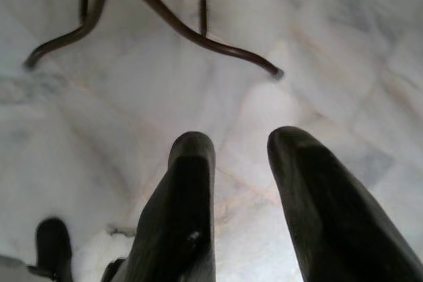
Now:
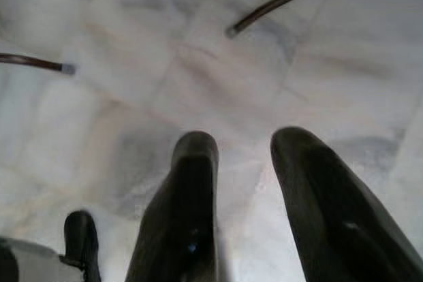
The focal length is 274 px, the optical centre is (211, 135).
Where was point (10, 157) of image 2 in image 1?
out of view
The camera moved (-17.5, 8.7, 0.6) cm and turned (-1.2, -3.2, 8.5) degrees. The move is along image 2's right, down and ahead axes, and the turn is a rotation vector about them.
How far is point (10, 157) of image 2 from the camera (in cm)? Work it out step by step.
In image 1: out of view, so can't triangulate
Depth by eye ≈ 65.0 cm
